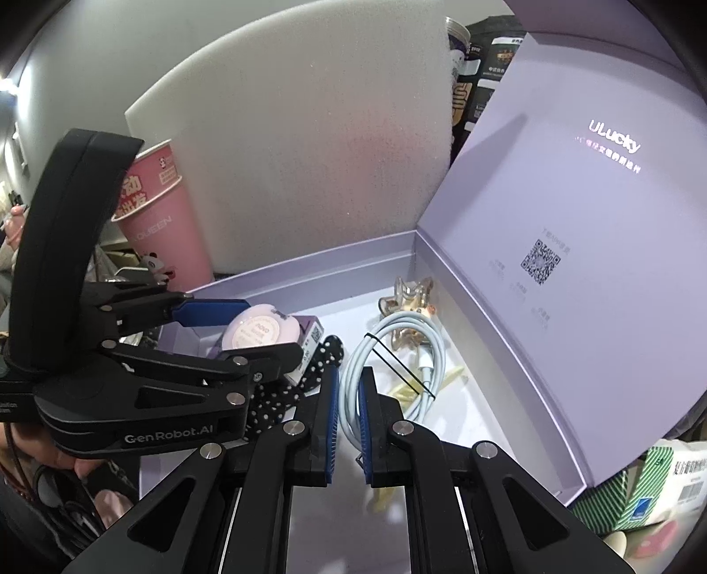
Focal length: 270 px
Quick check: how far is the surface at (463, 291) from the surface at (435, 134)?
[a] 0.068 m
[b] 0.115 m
b
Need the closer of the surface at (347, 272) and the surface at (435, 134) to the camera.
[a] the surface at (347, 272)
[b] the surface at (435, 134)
b
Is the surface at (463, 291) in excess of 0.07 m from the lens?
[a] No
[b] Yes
b
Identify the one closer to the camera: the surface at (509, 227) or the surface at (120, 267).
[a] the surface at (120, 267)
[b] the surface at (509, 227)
b
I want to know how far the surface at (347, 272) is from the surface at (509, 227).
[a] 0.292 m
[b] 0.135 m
b
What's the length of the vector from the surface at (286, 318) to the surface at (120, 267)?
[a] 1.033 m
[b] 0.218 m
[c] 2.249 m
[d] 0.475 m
a
